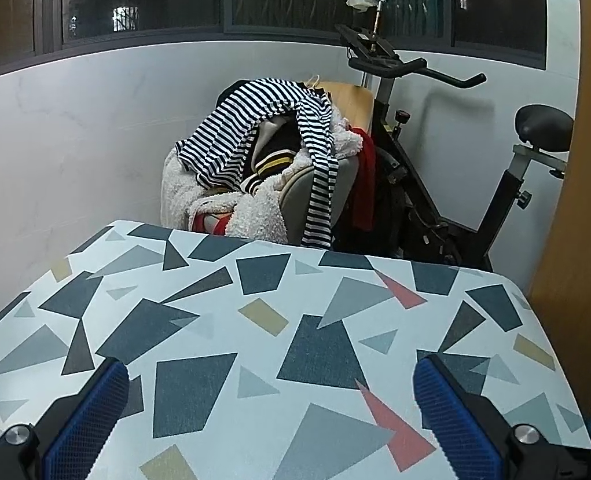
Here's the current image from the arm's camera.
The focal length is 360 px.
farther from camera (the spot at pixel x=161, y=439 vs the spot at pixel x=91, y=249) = spot at pixel x=91, y=249
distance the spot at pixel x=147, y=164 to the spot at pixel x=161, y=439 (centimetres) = 112.2
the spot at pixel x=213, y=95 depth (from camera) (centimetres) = 127.8
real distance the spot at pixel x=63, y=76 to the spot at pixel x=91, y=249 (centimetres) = 70.3
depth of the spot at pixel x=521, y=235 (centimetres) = 113.5
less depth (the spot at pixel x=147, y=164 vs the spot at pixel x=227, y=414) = spot at pixel x=227, y=414
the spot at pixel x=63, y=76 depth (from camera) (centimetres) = 93.1
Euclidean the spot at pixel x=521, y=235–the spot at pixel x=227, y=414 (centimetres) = 121.3
